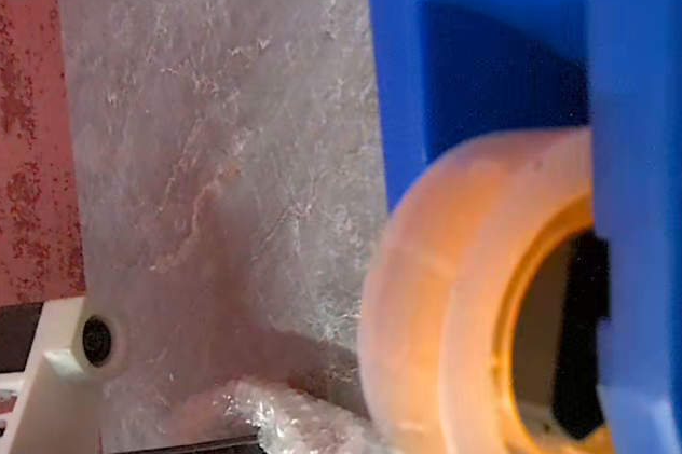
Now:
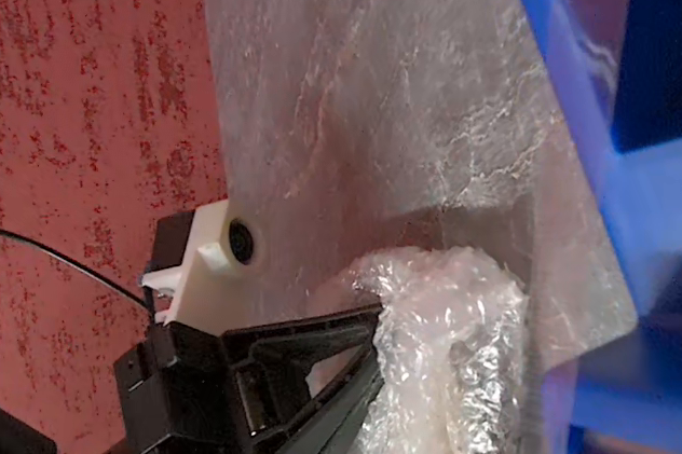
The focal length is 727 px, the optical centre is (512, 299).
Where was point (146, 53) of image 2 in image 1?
out of view
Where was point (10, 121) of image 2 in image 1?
out of view
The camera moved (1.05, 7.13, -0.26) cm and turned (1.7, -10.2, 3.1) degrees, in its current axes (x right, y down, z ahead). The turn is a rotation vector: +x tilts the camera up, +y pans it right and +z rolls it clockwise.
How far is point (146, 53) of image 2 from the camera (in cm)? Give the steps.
Match in image 1: out of view, so can't triangulate
Estimated depth ≈ 68.3 cm
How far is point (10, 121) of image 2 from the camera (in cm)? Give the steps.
Match in image 1: out of view, so can't triangulate
Estimated depth ≈ 62.7 cm
